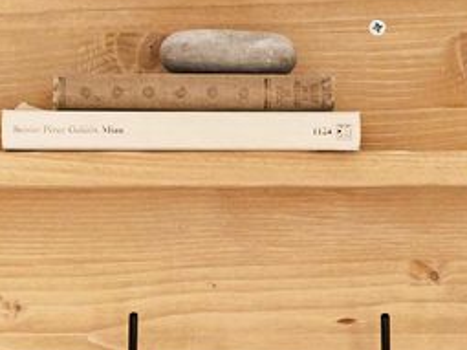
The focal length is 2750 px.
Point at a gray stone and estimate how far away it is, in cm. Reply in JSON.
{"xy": [228, 52], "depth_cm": 154.3}
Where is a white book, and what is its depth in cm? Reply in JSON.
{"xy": [178, 129], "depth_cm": 150.8}
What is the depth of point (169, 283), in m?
1.615
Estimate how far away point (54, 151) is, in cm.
151.7
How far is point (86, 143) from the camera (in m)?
1.510
